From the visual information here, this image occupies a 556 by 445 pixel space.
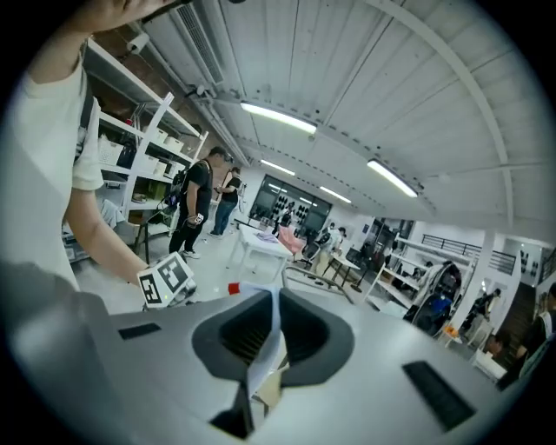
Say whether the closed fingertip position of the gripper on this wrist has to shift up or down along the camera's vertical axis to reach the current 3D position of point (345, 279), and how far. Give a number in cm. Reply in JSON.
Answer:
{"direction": "down", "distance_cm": 135.3}

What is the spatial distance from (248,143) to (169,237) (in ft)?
11.23

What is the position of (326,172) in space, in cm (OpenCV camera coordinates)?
(142.9, -162.9, 379.6)

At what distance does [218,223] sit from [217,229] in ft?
0.47

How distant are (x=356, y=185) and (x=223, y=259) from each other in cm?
411.3

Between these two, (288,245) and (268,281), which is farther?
(288,245)

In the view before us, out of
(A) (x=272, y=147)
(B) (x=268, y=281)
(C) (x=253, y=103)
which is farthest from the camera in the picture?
(A) (x=272, y=147)

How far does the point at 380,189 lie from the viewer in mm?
3017

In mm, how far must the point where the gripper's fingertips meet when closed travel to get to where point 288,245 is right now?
3677

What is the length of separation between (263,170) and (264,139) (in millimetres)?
1714

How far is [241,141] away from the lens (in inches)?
143.41

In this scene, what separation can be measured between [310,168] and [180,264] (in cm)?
431.1

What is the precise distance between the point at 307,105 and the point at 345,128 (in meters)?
0.71

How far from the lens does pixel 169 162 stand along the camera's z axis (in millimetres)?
1489

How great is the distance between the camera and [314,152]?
116.52 inches

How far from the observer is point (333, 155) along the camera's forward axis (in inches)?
105.43

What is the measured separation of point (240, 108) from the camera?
2.12 meters

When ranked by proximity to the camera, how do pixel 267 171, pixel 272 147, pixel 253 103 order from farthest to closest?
1. pixel 267 171
2. pixel 272 147
3. pixel 253 103

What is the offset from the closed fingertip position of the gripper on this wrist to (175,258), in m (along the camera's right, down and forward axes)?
(-0.193, 0.011, 0.097)

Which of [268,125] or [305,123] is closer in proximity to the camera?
[305,123]

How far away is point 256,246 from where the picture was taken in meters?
1.41

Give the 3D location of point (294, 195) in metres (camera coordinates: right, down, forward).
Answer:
(0.563, -1.114, 4.988)

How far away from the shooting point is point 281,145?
3.27 m

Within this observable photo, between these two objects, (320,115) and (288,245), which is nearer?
(320,115)

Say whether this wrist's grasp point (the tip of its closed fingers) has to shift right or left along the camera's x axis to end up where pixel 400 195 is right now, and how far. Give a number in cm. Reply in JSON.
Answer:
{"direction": "right", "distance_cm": 313.8}

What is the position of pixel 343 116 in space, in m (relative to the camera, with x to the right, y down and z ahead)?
(0.934, -1.598, 1.495)

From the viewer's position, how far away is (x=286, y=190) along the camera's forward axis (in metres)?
4.98
